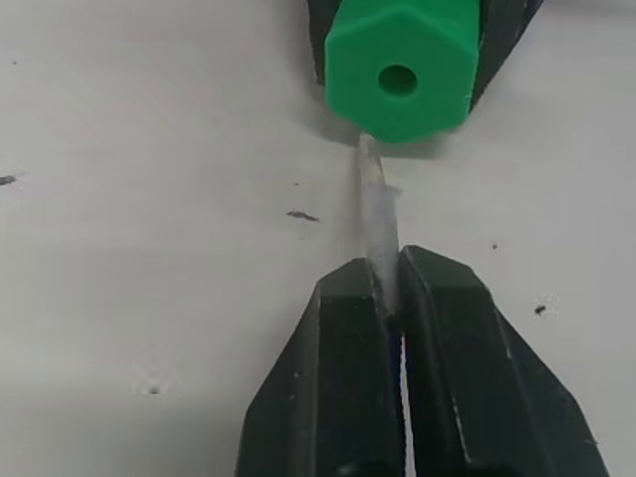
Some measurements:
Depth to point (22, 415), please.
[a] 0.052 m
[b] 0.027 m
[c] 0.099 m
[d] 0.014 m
[c] 0.099 m
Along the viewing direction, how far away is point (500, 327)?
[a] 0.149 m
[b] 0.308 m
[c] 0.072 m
[c] 0.072 m
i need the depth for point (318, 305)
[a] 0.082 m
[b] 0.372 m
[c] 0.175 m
[a] 0.082 m
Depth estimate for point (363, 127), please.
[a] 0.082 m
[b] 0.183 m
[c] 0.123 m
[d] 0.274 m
[c] 0.123 m
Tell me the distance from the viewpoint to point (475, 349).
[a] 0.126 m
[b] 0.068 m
[b] 0.068 m
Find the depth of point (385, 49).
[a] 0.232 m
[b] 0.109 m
[b] 0.109 m
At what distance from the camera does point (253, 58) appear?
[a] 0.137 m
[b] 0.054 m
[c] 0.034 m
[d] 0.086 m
[a] 0.137 m
